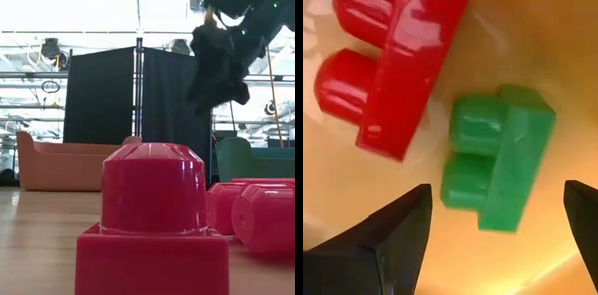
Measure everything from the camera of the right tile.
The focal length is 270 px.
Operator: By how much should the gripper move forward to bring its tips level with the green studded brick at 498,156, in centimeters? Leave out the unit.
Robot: 0.7
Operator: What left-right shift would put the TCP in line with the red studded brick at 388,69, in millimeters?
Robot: left: 36
